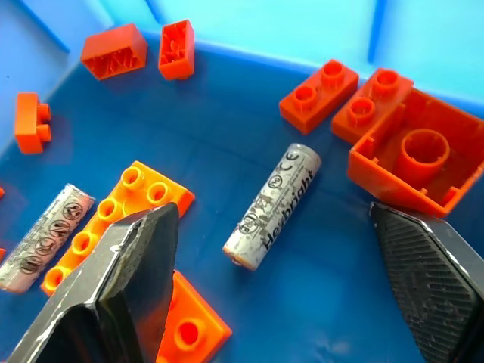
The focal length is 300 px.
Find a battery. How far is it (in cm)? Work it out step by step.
Location: (272, 205)
Edge pixels: (236, 263), (310, 148)
Apparent size = √((310 − 236)² + (263 − 148)²) = 137 px
Actual size ≈ 4.8 cm
Distance from the camera = focal length × actual size ÷ apparent size = 300 × 4.8 ÷ 137 = 10.5 cm
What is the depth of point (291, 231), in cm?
10.9
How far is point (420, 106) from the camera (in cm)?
10.2
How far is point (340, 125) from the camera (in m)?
0.112
